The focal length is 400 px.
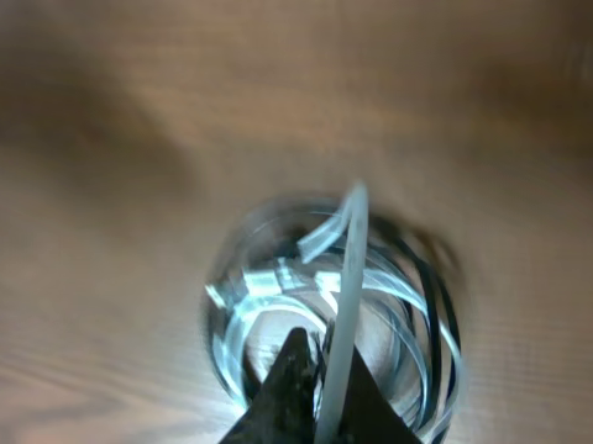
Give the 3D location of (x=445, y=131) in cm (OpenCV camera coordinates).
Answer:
(8.6, -5.2, 22.7)

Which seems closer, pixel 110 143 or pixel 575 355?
pixel 575 355

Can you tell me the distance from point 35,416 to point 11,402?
0.89 inches

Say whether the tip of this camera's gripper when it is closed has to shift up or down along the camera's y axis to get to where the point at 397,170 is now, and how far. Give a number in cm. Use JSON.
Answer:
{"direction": "up", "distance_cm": 6.5}

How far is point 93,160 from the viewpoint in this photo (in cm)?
28.5

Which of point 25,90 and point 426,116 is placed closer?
point 426,116

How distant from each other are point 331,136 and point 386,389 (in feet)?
0.504

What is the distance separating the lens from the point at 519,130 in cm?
21.7

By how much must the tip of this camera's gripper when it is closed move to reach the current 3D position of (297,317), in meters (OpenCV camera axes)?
(-0.002, 0.024, 0.152)

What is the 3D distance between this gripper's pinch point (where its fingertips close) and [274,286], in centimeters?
15.4

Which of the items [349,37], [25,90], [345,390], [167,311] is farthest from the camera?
[25,90]

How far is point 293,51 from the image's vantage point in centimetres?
25.0

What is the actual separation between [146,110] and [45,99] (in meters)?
0.085

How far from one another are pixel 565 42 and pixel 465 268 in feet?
0.442

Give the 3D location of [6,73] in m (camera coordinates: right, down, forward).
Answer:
(-0.217, -0.112, 0.305)

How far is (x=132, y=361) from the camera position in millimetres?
277

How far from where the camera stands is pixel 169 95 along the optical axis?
0.271 metres

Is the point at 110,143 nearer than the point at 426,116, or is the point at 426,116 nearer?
the point at 426,116

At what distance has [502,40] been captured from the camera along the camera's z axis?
22.0 cm

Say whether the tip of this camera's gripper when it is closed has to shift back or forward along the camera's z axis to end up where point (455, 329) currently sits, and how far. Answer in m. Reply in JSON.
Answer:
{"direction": "forward", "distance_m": 0.130}

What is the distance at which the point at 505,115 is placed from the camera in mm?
219

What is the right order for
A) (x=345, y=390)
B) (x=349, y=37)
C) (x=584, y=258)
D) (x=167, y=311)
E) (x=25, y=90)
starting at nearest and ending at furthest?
(x=345, y=390)
(x=584, y=258)
(x=349, y=37)
(x=167, y=311)
(x=25, y=90)

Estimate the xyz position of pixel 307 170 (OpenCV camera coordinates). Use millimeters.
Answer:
(7, -32, 247)

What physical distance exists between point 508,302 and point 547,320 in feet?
0.072

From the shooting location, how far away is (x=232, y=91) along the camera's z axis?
259 mm

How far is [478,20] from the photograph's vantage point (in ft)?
0.730

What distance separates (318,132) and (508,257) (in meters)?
0.131
